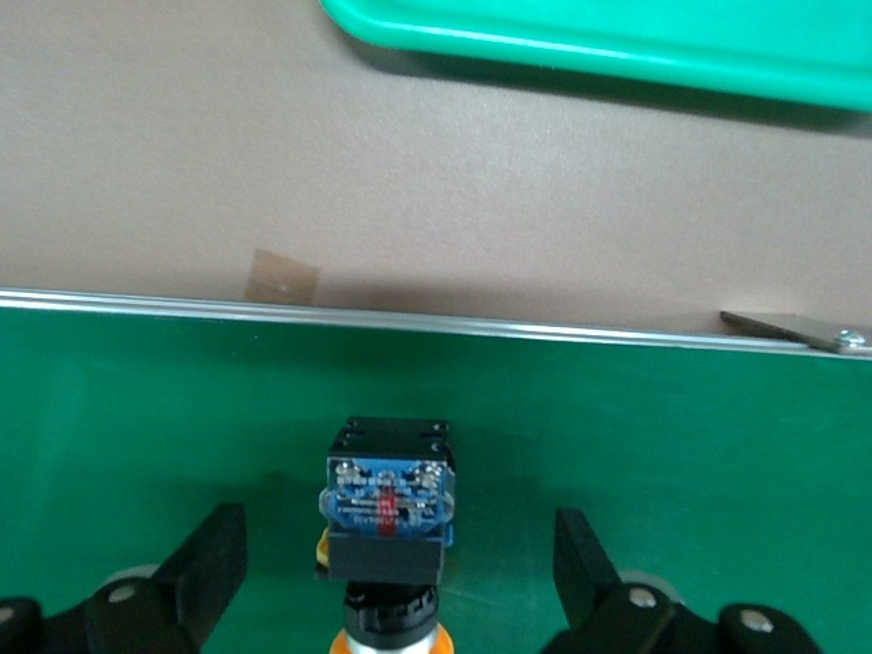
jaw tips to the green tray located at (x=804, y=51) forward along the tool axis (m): 0.057
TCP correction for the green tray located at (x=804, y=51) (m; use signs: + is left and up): [-0.153, 0.162]
